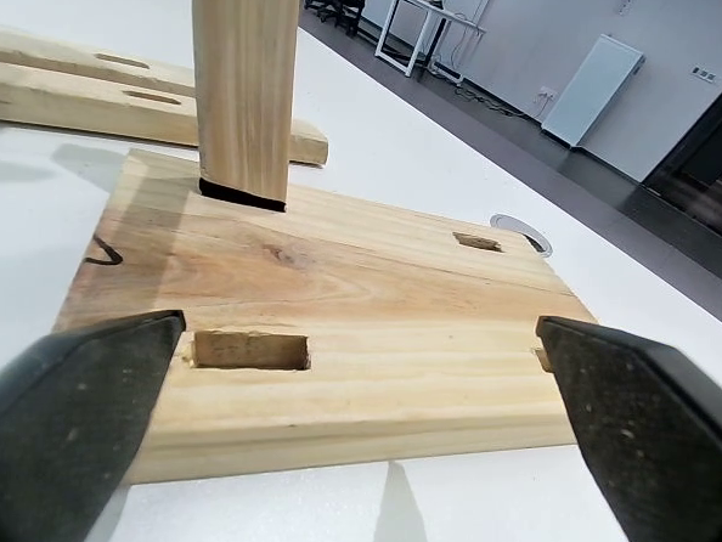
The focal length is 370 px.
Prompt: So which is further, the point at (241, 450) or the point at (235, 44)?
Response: The point at (235, 44)

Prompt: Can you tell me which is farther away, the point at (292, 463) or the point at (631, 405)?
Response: The point at (292, 463)

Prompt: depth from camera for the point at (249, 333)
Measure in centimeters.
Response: 11.3 centimetres

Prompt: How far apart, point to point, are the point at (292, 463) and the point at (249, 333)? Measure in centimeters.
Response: 4.1 centimetres

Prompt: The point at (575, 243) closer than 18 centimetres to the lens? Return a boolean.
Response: False

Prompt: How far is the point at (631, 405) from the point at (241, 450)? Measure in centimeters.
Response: 8.8 centimetres

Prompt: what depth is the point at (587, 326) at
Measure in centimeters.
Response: 7.9 centimetres

